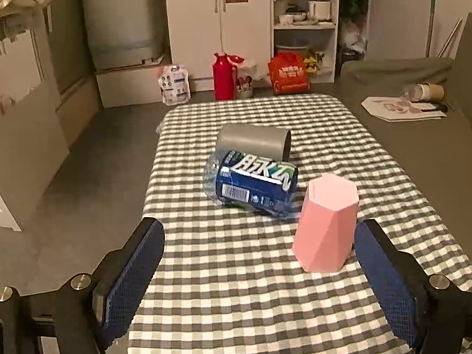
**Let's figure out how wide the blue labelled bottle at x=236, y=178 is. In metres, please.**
0.064 metres.

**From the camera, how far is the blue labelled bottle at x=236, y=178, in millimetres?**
349 millimetres.

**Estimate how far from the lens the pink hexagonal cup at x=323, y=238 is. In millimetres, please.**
266 millimetres.

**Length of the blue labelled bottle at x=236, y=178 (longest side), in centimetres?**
11.3 centimetres.

